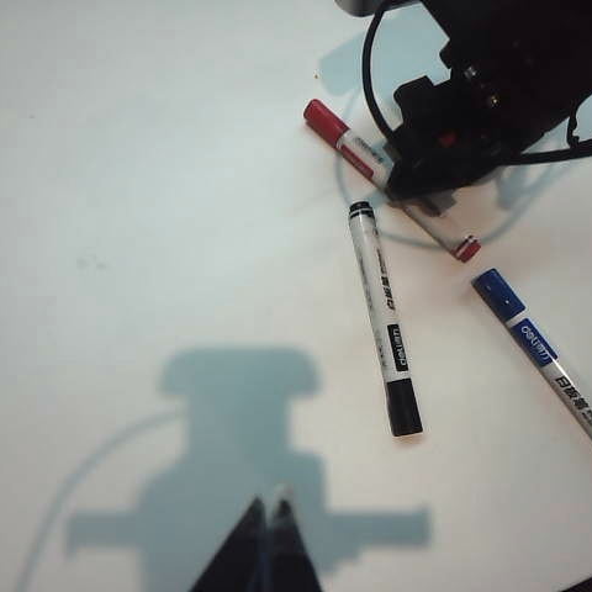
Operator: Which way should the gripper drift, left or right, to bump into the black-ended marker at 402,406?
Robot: Right
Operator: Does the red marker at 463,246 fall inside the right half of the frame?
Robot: Yes
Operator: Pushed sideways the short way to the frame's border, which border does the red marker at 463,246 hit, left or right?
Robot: Right
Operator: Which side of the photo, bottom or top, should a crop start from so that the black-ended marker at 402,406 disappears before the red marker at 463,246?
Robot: Bottom
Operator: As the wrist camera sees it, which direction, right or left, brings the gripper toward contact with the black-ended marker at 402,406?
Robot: Right
